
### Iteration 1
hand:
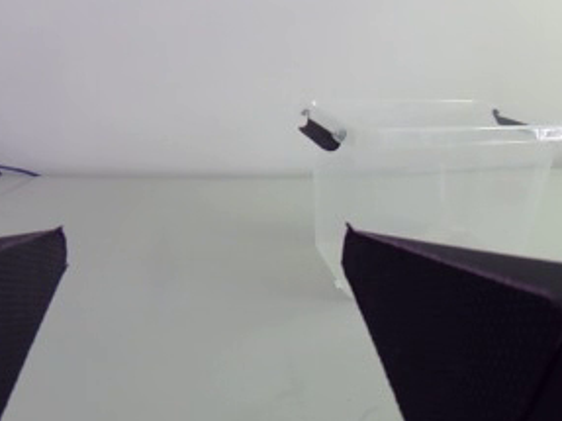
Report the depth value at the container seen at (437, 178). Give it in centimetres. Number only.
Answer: 40.1
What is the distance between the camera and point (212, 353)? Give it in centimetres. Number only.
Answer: 36.2
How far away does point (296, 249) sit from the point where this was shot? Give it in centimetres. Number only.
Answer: 55.3
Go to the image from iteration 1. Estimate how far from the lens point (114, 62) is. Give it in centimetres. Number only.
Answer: 70.6
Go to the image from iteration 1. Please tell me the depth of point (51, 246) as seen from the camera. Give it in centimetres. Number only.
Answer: 9.1

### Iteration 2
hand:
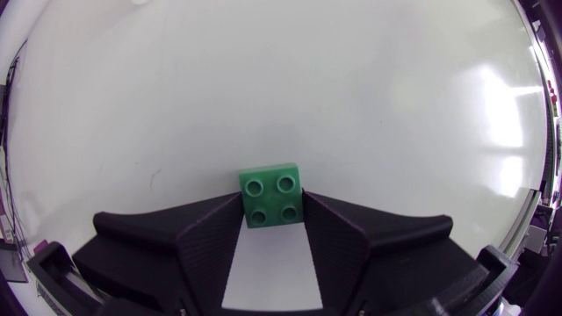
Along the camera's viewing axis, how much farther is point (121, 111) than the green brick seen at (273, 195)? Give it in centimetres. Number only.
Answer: 3.0

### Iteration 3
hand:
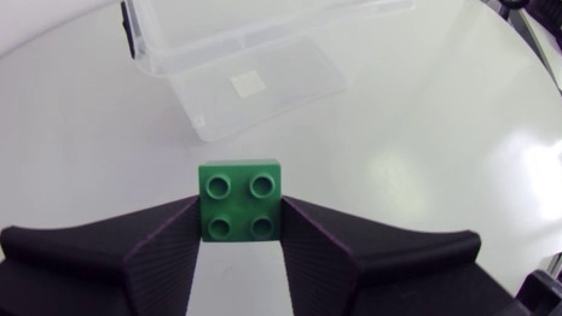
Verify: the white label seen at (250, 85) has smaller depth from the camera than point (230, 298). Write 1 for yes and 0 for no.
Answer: 0
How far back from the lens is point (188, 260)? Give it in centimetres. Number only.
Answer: 8.2
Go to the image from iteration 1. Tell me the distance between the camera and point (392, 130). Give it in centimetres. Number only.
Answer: 36.2
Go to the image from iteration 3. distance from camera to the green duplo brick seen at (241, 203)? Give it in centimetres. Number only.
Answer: 9.8
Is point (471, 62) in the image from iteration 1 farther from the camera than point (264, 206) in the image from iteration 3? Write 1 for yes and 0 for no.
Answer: 1
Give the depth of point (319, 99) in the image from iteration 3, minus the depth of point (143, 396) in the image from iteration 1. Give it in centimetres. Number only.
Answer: 6.8
